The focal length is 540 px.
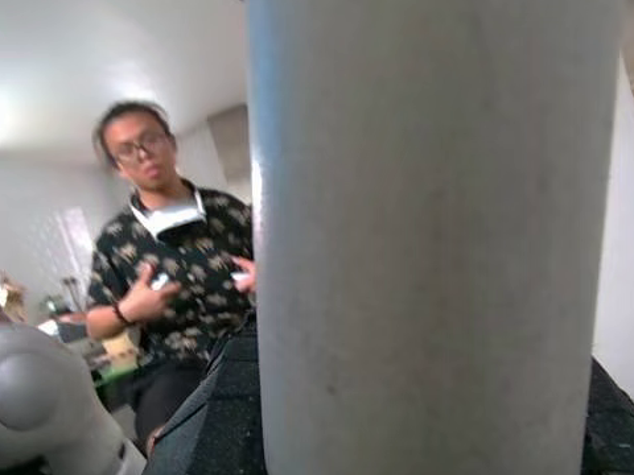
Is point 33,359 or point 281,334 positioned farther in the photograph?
point 33,359

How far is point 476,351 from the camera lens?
0.05m

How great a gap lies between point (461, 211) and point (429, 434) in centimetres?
2.2

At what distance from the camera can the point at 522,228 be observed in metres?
0.05

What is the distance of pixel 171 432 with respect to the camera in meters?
0.07

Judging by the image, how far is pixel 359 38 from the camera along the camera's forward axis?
5.2 centimetres

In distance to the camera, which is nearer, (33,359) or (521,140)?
(521,140)

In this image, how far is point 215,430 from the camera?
0.07m

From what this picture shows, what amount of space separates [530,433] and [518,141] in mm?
30

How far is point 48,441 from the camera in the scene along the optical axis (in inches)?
10.95

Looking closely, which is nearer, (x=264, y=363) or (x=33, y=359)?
(x=264, y=363)

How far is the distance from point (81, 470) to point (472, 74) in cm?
31.2

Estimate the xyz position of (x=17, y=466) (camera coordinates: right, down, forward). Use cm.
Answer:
(-15.2, 11.7, 27.5)

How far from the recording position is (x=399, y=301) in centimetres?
5.5

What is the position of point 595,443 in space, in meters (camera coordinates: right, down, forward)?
(0.033, 0.025, 0.061)

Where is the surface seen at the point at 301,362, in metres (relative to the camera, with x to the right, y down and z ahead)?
(-0.001, 0.013, 0.056)

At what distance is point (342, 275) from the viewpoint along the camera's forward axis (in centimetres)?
5.7

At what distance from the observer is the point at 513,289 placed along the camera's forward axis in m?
0.06

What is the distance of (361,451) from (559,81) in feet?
0.14
